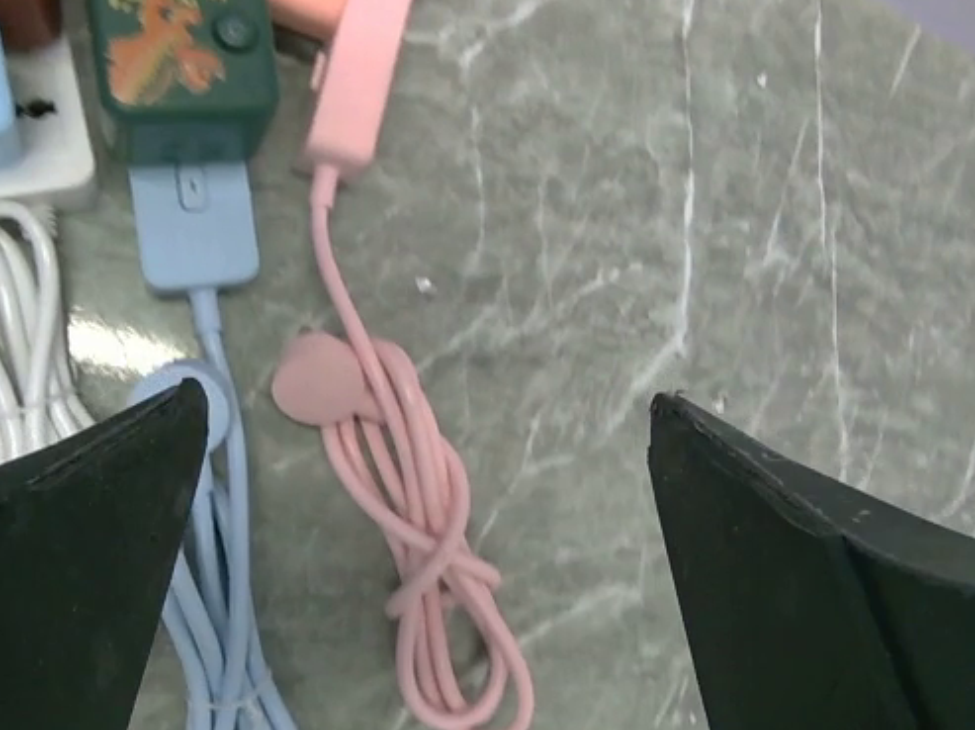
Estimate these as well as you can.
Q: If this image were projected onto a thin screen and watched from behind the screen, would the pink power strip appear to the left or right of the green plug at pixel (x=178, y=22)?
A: left
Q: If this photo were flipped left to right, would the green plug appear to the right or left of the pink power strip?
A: right
